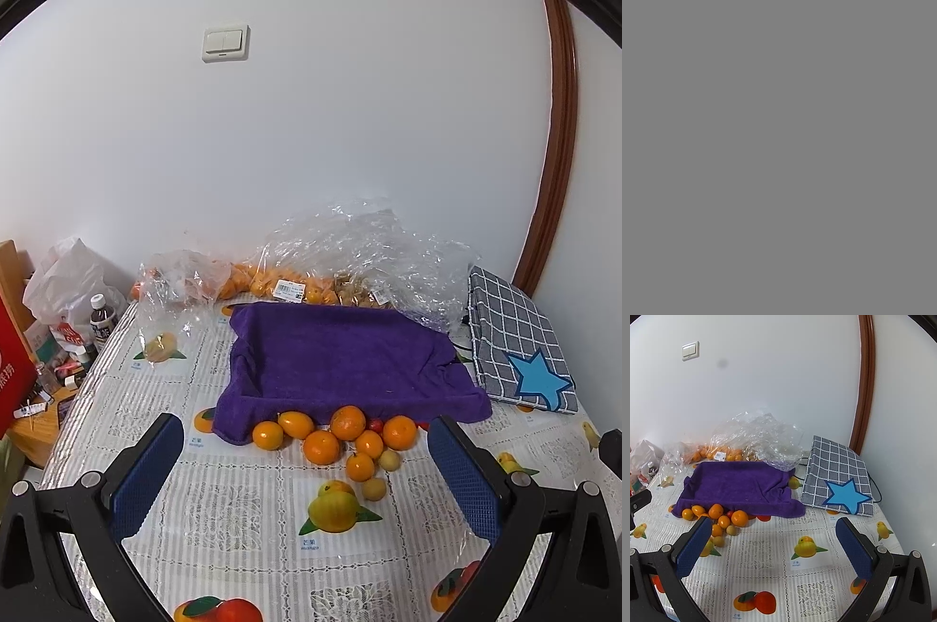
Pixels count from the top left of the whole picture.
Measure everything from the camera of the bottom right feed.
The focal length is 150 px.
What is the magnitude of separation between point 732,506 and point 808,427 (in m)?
0.50

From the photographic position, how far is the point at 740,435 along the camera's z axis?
0.60 meters

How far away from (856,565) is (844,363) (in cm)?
73.7

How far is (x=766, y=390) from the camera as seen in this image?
1.846ft

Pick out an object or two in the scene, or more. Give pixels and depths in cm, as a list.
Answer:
- towel tray [738,484]: 46.9 cm

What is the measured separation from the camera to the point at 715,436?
0.59 m

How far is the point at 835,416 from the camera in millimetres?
651

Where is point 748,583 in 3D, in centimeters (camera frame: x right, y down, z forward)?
(-6.7, 23.2, 21.9)

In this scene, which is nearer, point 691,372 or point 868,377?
point 691,372

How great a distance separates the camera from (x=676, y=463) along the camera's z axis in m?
0.48

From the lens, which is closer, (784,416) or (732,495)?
(732,495)

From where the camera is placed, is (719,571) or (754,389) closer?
(719,571)

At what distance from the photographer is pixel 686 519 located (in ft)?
1.05

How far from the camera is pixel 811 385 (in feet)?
1.85

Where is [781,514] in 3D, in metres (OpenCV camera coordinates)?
(-0.003, 0.124, 0.375)

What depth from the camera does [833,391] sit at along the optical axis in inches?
22.83

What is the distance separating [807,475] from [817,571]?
0.31 metres

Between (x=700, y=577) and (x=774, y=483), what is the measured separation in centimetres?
35.4
